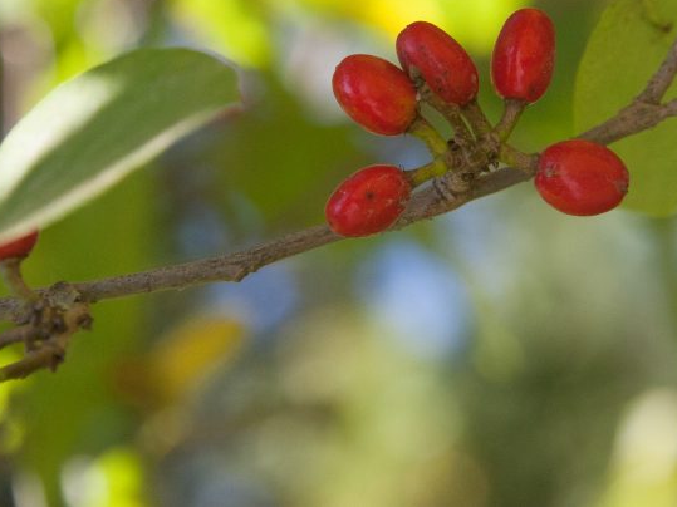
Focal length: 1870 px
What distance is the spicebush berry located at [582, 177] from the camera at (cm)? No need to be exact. 18 centimeters
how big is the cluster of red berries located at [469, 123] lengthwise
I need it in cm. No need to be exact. 3 centimeters
